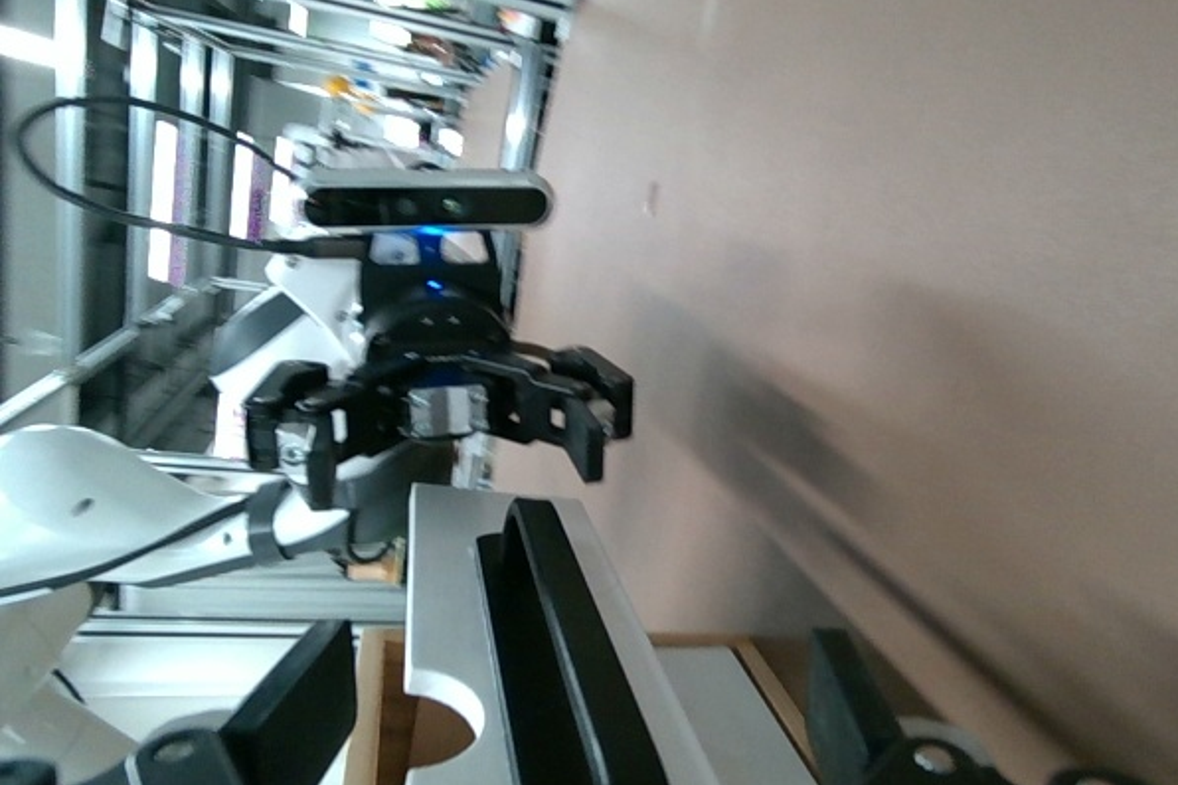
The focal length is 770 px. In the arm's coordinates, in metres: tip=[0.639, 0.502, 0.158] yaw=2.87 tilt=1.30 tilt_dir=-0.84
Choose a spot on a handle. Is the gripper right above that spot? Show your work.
Handle: at (576, 677)
Going straight down, the gripper lands at: (1135, 645)
Offset right in the picture ~ -0.005 m
Offset up in the picture ~ -0.007 m
Picture right, in the arm's axes = (cos(yaw), sin(yaw)) = (cos(2.87), sin(2.87)) = (-0.963, 0.268)
Picture up, in the arm's axes = (-sin(yaw), cos(yaw)) = (-0.268, -0.963)
Move = offset right * picture right + offset up * picture up = -0.005 * (-0.963, 0.268) + (-0.007) * (-0.268, -0.963) = (0.007, 0.005) m
Goal = tip + move = (0.639, 0.502) + (0.007, 0.005) = (0.646, 0.507) m
Distance to move = sqrt(0.007**2 + 0.005**2) = 0.009 m
Lined up (within 0.02 m)? 0.009 < 0.02, so yes
